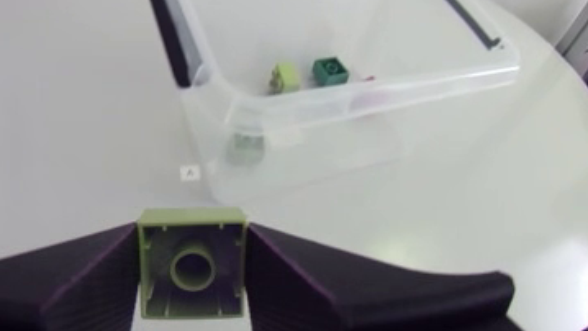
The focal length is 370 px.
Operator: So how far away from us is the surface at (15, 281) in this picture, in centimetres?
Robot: 4.2 cm
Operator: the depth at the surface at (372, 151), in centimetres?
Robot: 40.7 cm
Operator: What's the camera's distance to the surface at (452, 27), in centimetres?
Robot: 33.4 cm
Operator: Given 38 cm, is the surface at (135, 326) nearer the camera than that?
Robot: yes
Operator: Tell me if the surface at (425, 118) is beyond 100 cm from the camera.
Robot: no
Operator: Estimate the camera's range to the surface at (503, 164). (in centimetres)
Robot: 47.1 cm
